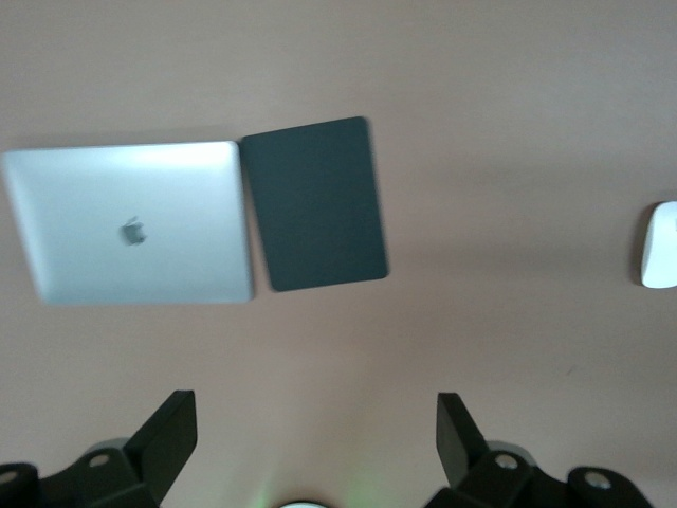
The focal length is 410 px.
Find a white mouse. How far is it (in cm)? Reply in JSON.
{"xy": [659, 264], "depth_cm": 51.1}
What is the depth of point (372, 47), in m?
0.47
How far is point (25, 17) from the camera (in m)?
0.48
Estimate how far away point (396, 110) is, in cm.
48.9
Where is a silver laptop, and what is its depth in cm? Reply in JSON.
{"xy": [123, 224], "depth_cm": 53.6}
